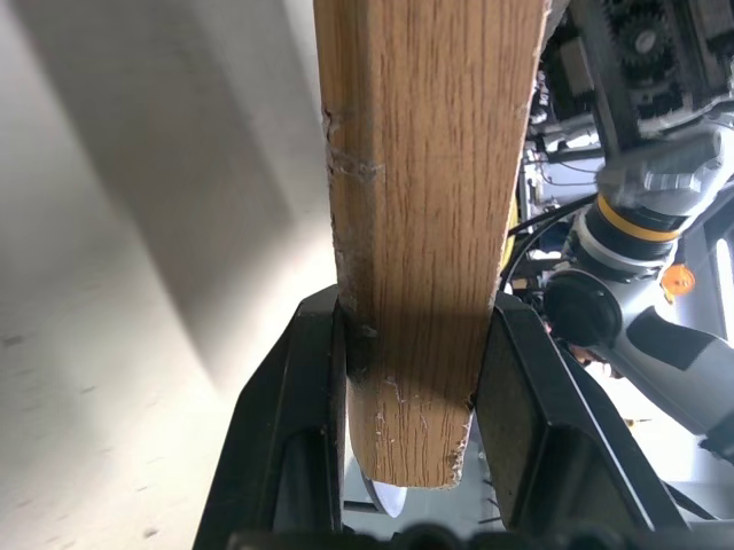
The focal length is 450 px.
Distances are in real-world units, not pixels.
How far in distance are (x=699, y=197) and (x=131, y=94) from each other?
0.861 feet

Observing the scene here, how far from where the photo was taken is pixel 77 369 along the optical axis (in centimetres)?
9.7

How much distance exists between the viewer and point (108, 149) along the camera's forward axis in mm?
106

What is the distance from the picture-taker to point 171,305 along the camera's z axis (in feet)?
0.397

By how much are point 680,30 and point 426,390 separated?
13.8cm

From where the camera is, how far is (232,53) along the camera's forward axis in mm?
150

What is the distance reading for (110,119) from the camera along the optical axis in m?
0.107

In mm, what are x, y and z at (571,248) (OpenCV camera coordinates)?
(149, -21, 328)

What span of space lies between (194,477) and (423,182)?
0.108 meters

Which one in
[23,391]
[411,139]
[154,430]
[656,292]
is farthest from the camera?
[656,292]

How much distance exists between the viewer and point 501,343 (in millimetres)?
74

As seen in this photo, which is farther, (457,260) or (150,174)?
(150,174)

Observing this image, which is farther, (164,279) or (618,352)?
(618,352)

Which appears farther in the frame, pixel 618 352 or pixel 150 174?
pixel 618 352

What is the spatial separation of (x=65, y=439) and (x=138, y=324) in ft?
0.095

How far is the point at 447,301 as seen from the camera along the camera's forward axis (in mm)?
72

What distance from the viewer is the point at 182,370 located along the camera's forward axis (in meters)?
0.123

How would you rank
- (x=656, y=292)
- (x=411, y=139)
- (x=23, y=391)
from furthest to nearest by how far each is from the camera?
(x=656, y=292), (x=23, y=391), (x=411, y=139)

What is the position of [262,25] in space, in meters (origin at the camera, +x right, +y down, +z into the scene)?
(-0.039, -0.094, 0.167)

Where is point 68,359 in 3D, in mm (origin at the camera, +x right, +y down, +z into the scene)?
(-63, 18, 95)

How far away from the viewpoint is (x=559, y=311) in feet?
1.092

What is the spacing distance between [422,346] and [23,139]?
0.088 meters

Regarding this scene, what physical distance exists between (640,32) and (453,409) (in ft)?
0.433
